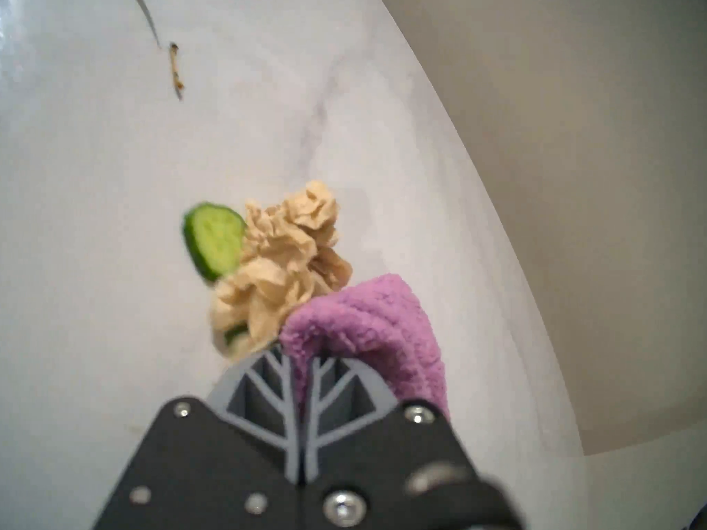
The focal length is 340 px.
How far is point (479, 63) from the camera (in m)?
0.724
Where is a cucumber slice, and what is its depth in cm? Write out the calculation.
Pixel: (214, 240)
Edge pixels: (198, 203), (233, 270)
Span in the image = sqrt((233 - 198)^2 + (270 - 203)^2) = 76 px
Actual span ≈ 2.7 cm
Depth = focal length * actual span / span in the image = 340 * 2.7 / 76 = 12.1 cm
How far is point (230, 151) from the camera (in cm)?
14.5
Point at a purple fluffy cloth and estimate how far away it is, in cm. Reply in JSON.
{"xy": [372, 325], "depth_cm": 10.4}
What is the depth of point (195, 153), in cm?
13.0
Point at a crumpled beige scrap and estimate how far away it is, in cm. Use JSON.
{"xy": [284, 263], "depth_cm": 11.7}
